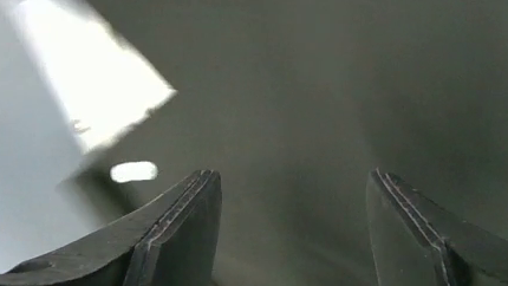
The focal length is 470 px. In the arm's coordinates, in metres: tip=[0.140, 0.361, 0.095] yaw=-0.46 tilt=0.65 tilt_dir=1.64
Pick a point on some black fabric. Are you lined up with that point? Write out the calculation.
Black fabric: pixel (442, 11)
Spot straight below the gripper: (352, 101)
Offset right in the image ~ 0.038 m
Offset up in the image ~ 0.045 m
Image right, in the arm's axes = (cos(yaw), sin(yaw)) = (cos(-0.46), sin(-0.46)) = (0.896, -0.444)
Image up, in the arm's axes = (-sin(yaw), cos(yaw)) = (0.444, 0.896)
Move = offset right * image right + offset up * image up = 0.038 * (0.896, -0.444) + 0.045 * (0.444, 0.896) = (0.054, 0.023) m
New position = tip + move = (0.140, 0.361) + (0.054, 0.023) = (0.194, 0.384) m
Length of the move = sqrt(0.054**2 + 0.023**2) = 0.059 m
Lined up (within 0.02 m)? 0.059 >= 0.02, so no
